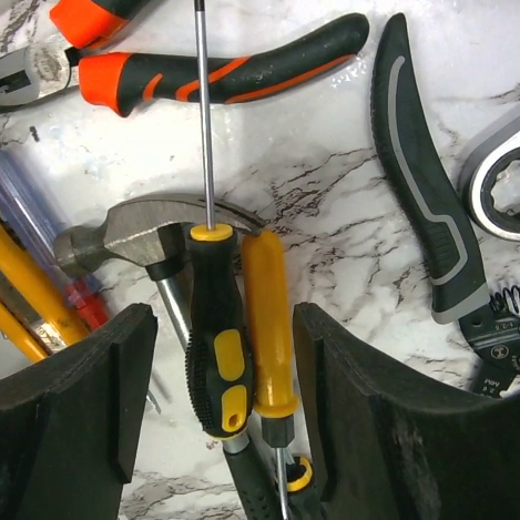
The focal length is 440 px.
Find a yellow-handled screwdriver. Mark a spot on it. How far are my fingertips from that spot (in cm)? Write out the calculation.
Where the fingertips would meet: pixel (223, 313), depth ~ 14.9 cm
Yellow-handled screwdriver: pixel (262, 253), depth ~ 15.6 cm
Ahead = object depth - fingertip depth = 15.6 - 14.9 = 0.7 cm
Right of the fingertips ~ 1.3 cm
Down from the fingertips ~ -2.1 cm
Straight-line distance = sqrt(ahead**2 + right**2 + down**2) = sqrt(0.7**2 + 1.3**2 + (-2.1)**2) = 2.6 cm
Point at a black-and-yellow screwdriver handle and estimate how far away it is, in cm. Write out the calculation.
Position in the image: (220, 359)
Edges: (220, 224), (220, 438)
Size in the image = 438 - 224 = 214 px
Real size ~ 7.9 cm
Depth = focal length * real size / size in the image = 440 * 7.9 / 214 = 16.2 cm
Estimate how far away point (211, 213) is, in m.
0.145
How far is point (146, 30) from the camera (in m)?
0.152
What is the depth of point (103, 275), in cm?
19.0
